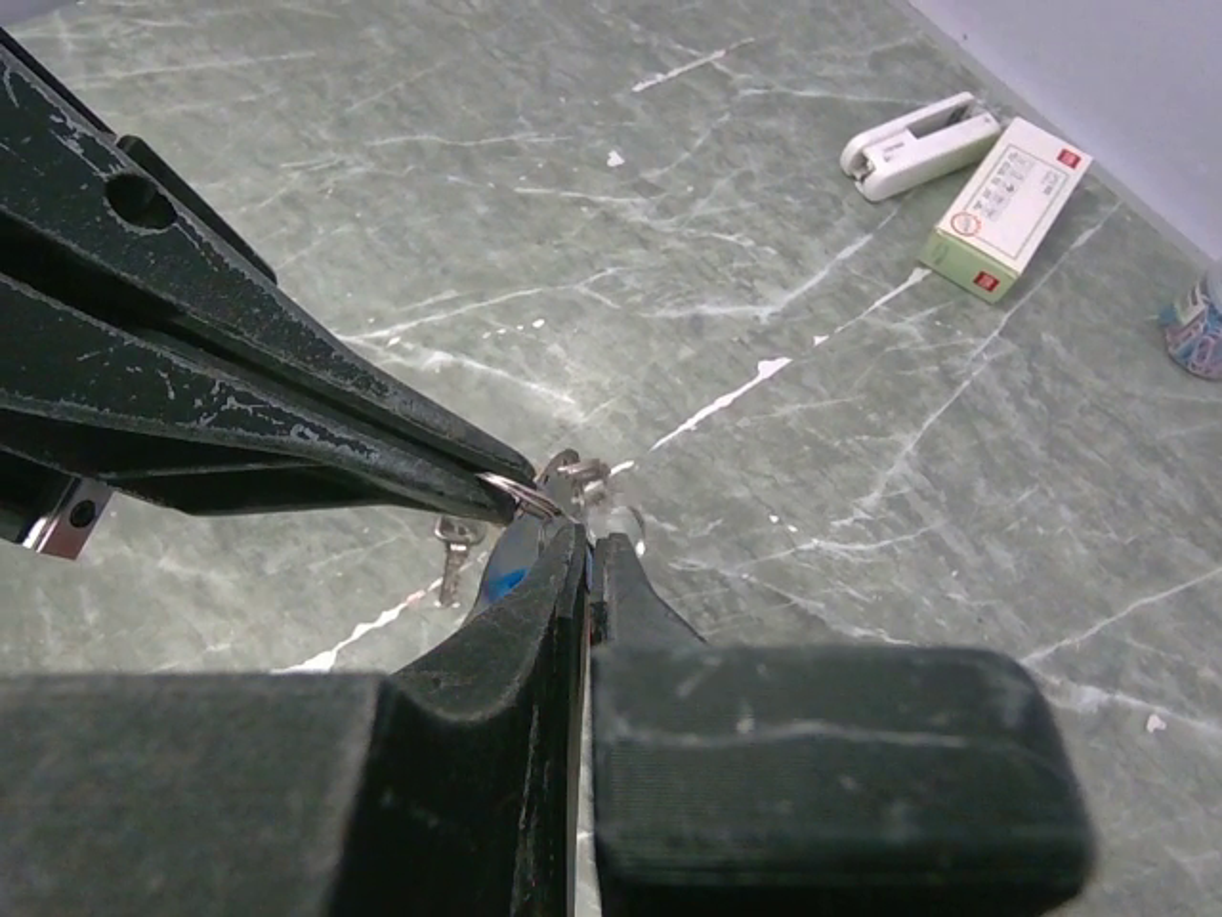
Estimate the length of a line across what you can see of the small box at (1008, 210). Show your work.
Real span ≈ 5.2 cm
Endpoints: (969, 186), (1045, 233)
Apparent span = √((1045 − 969)² + (233 − 186)²) = 89 px
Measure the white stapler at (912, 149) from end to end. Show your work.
Real span ≈ 10.2 cm
Endpoints: (849, 175), (994, 117)
Apparent span = √((994 − 849)² + (175 − 117)²) = 156 px
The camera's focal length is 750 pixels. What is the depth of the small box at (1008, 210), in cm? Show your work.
Depth = focal length × real span ÷ apparent span = 750 × 5.2 ÷ 89 = 43.8 cm
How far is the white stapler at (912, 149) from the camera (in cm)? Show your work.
Depth = focal length × real span ÷ apparent span = 750 × 10.2 ÷ 156 = 49.0 cm
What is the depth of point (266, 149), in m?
0.479
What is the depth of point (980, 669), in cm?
3.4
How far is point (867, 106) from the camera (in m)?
0.524
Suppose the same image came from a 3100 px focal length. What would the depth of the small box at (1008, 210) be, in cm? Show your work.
Depth = focal length × real span ÷ apparent span = 3100 × 5.2 ÷ 89 = 181.1 cm
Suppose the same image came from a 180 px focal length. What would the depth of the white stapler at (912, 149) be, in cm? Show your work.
Depth = focal length × real span ÷ apparent span = 180 × 10.2 ÷ 156 = 11.8 cm
